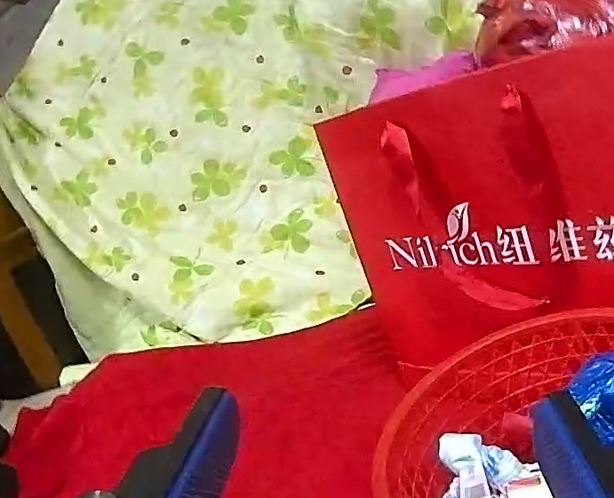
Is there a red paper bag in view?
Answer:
yes
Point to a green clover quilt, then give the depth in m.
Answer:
<229, 49>, 1.21 meters
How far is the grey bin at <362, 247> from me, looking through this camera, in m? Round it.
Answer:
not in frame
